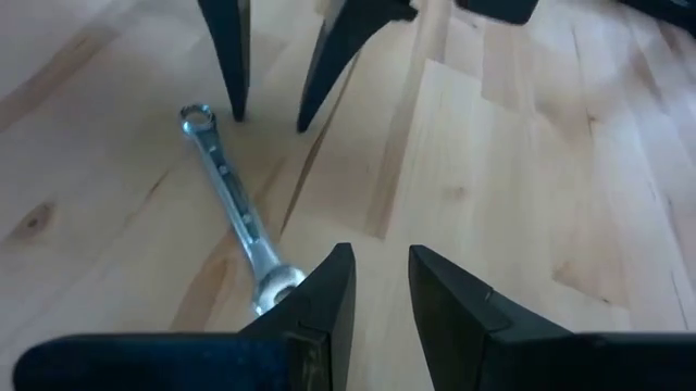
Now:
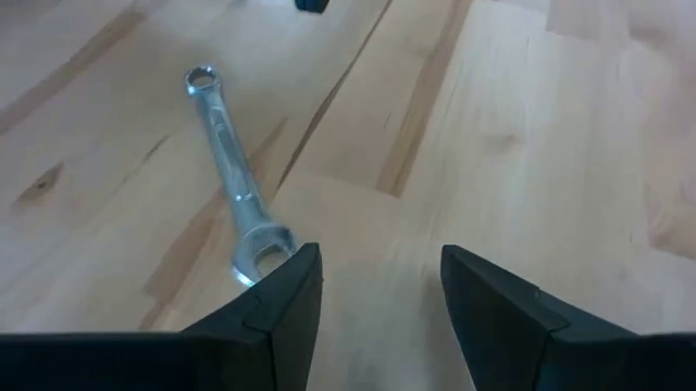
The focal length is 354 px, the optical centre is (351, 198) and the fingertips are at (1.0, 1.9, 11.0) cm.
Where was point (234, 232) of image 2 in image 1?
[249, 272]
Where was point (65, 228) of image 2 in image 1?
[72, 269]
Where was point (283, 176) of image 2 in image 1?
[285, 218]
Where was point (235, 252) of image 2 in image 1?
[254, 292]
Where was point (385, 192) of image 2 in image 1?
[371, 235]
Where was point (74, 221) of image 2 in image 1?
[80, 261]
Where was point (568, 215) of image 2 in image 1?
[502, 255]
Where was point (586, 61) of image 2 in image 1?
[509, 128]
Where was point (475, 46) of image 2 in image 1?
[430, 107]
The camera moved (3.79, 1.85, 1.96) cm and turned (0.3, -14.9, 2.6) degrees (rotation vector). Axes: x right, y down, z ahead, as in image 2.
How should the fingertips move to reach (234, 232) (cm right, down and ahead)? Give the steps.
Same point in image 1: (249, 272)
Lens distortion: small
Corrected for the turn = (249, 272) rotated by (-0.3, 14.9, -2.6) degrees = (347, 273)
Parallax in x = 347 - 234 = 113 px
Pixels from centre = 347 - 351 = -4 px
Depth = (focal length × move right - pixels from centre × move ahead) / parallax = (354 × 3.79 - (-4) × 1.96) / 113 = (1341.66 - (-7.84)) / 113 = 1349.5 / 113 = 11.9 cm
Right of the camera = (x - centre x) × depth / focal length = (234 - 351) × 11.9 / 354 = -3.9 cm
Down from the camera = (y - centre y) × depth / focal length = (232 - 198) × 11.9 / 354 = 1.1 cm
From the fingertips = (right, down, depth) - fingertips = (-3.9, 1.1, 11.9) - (1.0, 1.9, 11.0) = (-4.9, -0.8, 0.9) cm
Would the fingertips close on that exact spot? maybe
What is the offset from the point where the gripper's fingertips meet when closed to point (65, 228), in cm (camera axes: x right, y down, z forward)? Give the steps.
Same point in image 1: (72, 269)
Lens distortion: small
Corrected for the turn = (72, 269) rotated by (-0.3, 14.9, -2.6) degrees = (201, 269)
Parallax in x = 201 - 65 = 136 px
Pixels from centre = 201 - 351 = -150 px
Depth = (focal length × move right - pixels from centre × move ahead) / parallax = (354 × 3.79 - (-150) × 1.96) / 136 = (1341.66 - (-294)) / 136 = 1635.66 / 136 = 12.0 cm
Right of the camera = (x - centre x) × depth / focal length = (65 - 351) × 12.0 / 354 = -9.7 cm
Down from the camera = (y - centre y) × depth / focal length = (228 - 198) × 12.0 / 354 = 1.0 cm
From the fingertips = (right, down, depth) - fingertips = (-9.7, 1.0, 12.0) - (1.0, 1.9, 11.0) = (-10.7, -0.9, 1.0) cm
Would the fingertips close on that exact spot? no
